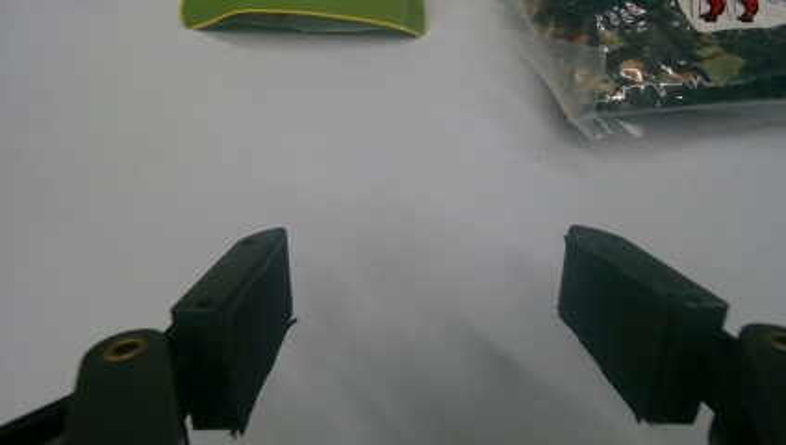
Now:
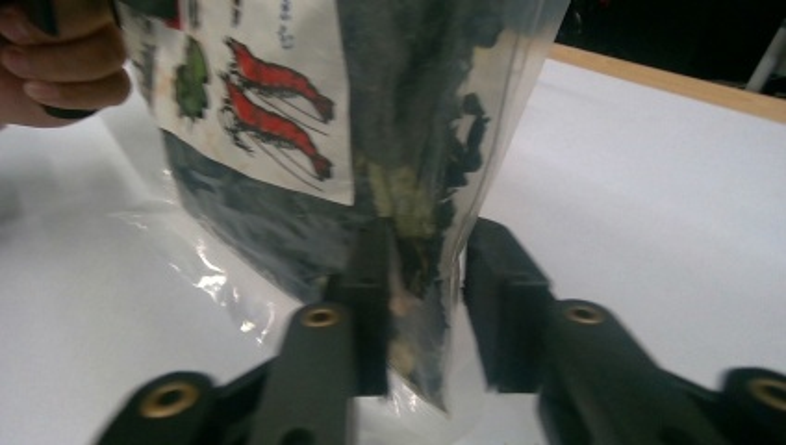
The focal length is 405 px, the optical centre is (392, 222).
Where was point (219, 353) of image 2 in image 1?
[224, 132]
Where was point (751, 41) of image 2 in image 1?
out of view
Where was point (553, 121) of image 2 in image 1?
out of view
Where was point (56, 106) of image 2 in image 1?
out of view
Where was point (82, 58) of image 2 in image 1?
out of view
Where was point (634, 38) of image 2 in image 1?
out of view
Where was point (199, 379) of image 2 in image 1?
on the gripper
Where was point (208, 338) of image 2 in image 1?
[208, 123]
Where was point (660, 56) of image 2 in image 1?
out of view
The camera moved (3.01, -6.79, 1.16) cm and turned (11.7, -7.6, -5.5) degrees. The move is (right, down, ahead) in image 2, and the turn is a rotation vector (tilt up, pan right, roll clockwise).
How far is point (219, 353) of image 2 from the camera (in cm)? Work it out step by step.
Same point in image 1: (224, 132)
Lens distortion: small
Without the rotation = (224, 132) rotated by (-11.7, 7.6, 5.5) degrees = (292, 206)
Disparity in y = 206 - 353 = -147 px
Pixels from centre = 206 - 222 = -16 px
Depth = (focal length · move down - pixels from centre · move ahead) / disparity = (405 · (-6.79) - (-16) · 1.16) / (-147) = (-2749.95 - (-18.56)) / (-147) = -2731.39 / (-147) = 18.6 cm
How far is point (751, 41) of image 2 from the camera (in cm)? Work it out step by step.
Same point in image 1: out of view, so can't triangulate
Depth ≈ 135.5 cm
